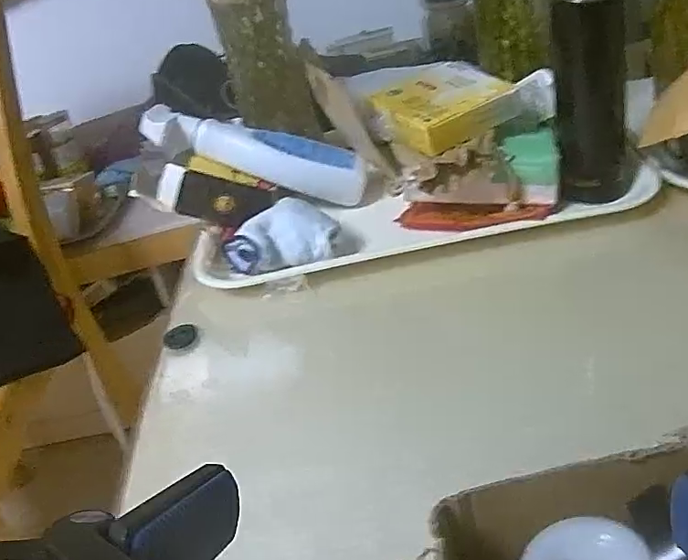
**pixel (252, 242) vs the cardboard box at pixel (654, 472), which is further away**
pixel (252, 242)

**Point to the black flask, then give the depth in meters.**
(585, 66), 0.51 m

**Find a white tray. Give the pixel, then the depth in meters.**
(407, 241), 0.58 m

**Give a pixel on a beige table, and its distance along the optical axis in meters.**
(508, 349), 0.45 m

